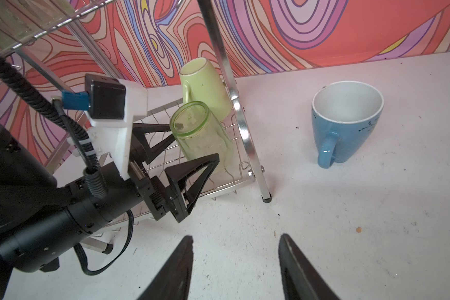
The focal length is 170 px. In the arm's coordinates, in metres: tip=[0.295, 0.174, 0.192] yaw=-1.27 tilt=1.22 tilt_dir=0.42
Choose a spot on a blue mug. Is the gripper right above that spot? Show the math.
Blue mug: at (348, 105)
Where the gripper would land: (271, 282)
Gap right in the picture: about 0.160 m
Gap up in the picture: about 0.198 m
Picture right, in the arm's axes = (cos(yaw), sin(yaw)) = (cos(-1.27), sin(-1.27)) = (0.296, -0.955)
Picture up, in the arm's axes = (-sin(yaw), cos(yaw)) = (0.955, 0.296)
Move = gap right * picture right + gap up * picture up = 0.160 * (0.296, -0.955) + 0.198 * (0.955, 0.296) = (0.236, -0.094) m
New position = tip + move = (0.295, 0.174) + (0.236, -0.094) = (0.531, 0.080) m
Length of the move = sqrt(0.236^2 + (-0.094)^2) = 0.254 m
Lined up (within 0.02 m)? 0.254 >= 0.02, so no
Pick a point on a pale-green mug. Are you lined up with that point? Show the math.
Pale-green mug: at (204, 89)
Where the gripper would land: (271, 282)
Gap right in the picture: about -0.064 m
Gap up in the picture: about 0.252 m
Picture right, in the arm's axes = (cos(yaw), sin(yaw)) = (cos(-1.27), sin(-1.27)) = (0.296, -0.955)
Picture up, in the arm's axes = (-sin(yaw), cos(yaw)) = (0.955, 0.296)
Move = gap right * picture right + gap up * picture up = -0.064 * (0.296, -0.955) + 0.252 * (0.955, 0.296) = (0.222, 0.136) m
New position = tip + move = (0.295, 0.174) + (0.222, 0.136) = (0.517, 0.310) m
Length of the move = sqrt(0.222^2 + 0.136^2) = 0.260 m
Lined up (within 0.02 m)? 0.260 >= 0.02, so no
